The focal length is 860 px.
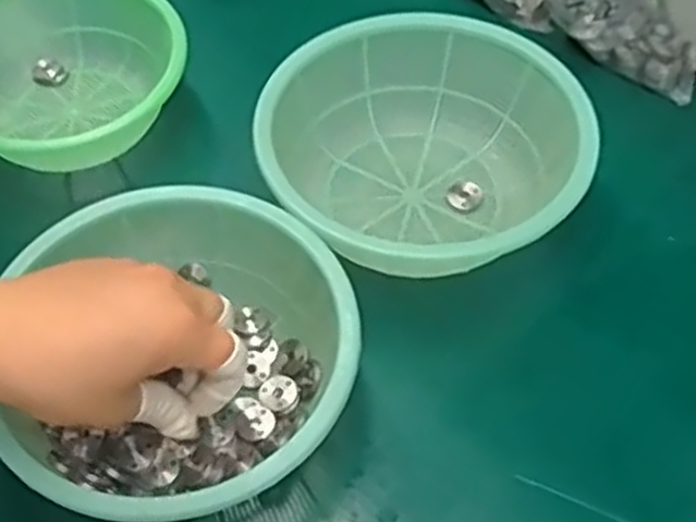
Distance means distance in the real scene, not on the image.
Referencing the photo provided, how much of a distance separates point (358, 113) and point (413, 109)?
0.119 ft

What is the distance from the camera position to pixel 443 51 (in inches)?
22.60

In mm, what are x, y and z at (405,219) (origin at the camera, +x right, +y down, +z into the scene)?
(35, -24, 543)

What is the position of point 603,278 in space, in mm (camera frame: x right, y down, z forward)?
(148, 12, 519)

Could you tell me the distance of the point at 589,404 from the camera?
0.465m

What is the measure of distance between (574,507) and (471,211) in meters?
0.197

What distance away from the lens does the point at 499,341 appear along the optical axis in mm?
489

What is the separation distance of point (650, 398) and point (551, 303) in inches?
2.95

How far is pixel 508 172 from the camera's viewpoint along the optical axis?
562 mm

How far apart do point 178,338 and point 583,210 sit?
0.291 metres

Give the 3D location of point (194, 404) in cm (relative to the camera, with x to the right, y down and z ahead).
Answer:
(-7.8, 7.3, 42.6)

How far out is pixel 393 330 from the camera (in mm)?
490

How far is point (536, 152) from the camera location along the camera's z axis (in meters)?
0.559

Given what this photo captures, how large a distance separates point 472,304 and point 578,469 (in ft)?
0.368

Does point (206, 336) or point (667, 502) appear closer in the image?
point (206, 336)

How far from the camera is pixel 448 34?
56.7 centimetres

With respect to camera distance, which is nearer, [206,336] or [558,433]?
[206,336]

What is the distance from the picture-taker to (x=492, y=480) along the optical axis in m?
0.436

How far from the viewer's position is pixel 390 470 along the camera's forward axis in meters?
0.439

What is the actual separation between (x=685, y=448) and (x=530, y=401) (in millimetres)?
79
